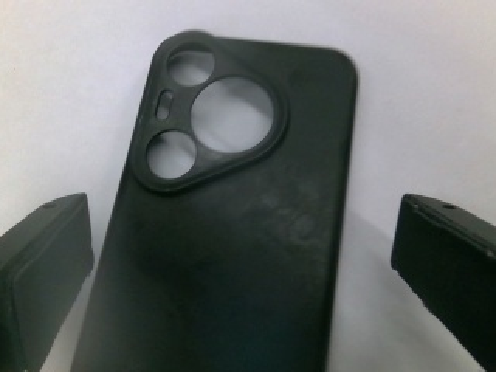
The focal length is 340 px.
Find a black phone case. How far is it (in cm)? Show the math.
Location: (211, 298)
Opposite edges: (116, 199), (339, 227)
Apparent size = √((339 − 116)² + (227 − 199)²) = 225 px
Physical size ≈ 7.5 cm
Distance from the camera = focal length × physical size / apparent size = 340 × 7.5 / 225 = 11.3 cm
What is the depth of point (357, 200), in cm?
11.8
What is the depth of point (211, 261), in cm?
10.8
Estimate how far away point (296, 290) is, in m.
0.104
